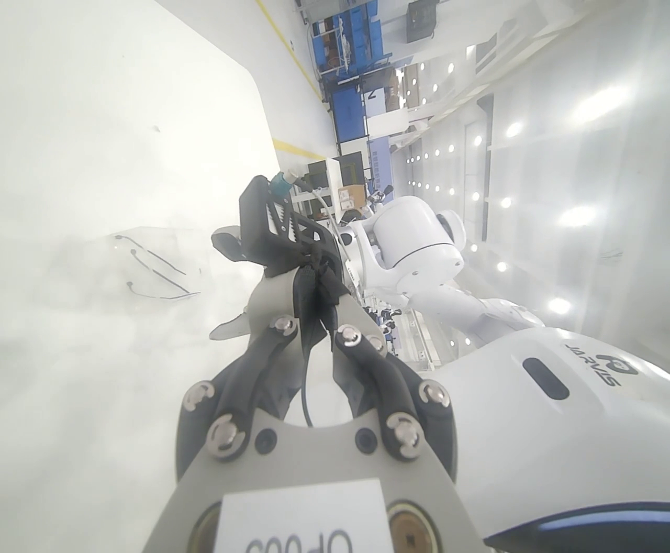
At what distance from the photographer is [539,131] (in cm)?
410.3

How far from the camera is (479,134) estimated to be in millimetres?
5261

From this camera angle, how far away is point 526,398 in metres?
0.317

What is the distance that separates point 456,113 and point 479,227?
9.109 ft

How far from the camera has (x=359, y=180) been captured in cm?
314.6

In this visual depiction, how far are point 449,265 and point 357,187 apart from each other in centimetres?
251.2

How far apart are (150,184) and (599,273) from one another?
5.388 m

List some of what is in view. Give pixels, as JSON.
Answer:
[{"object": "thin black zip tie", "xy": [305, 376]}]

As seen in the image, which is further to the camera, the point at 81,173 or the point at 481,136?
the point at 481,136

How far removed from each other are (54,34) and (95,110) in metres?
0.066

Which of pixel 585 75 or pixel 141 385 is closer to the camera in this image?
pixel 141 385

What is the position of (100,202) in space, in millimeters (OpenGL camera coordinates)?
(-238, 77, -250)

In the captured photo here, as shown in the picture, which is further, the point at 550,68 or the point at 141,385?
the point at 550,68

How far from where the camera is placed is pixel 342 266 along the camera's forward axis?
0.236 meters

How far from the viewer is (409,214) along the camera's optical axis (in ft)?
0.857

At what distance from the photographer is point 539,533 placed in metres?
0.264

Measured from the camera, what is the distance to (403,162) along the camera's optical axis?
6.212 metres

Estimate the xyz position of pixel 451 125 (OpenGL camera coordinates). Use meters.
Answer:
(3.144, 3.616, -5.653)
